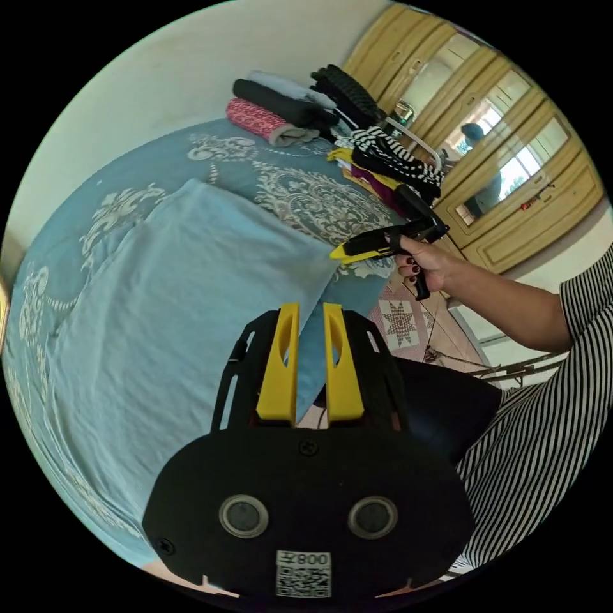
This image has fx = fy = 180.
the spot at (185,434) distance from lens: 20.1 cm
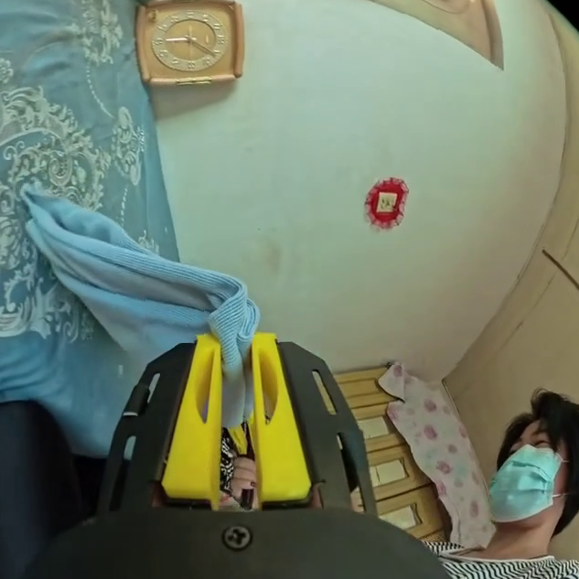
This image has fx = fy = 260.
the spot at (315,328) distance from lens: 215.1 cm
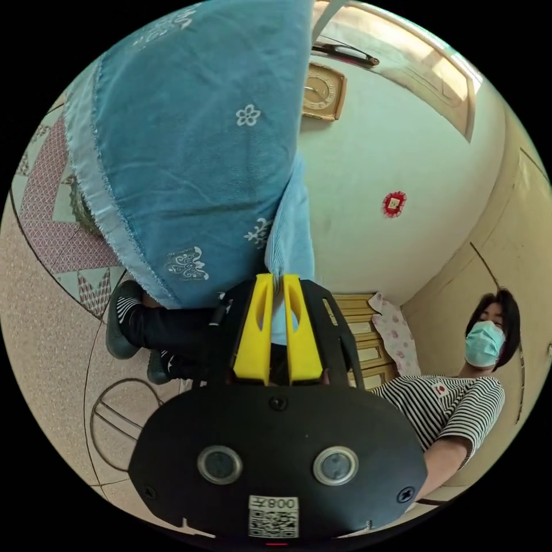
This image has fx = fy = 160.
the spot at (419,244) distance from lens: 178.8 cm
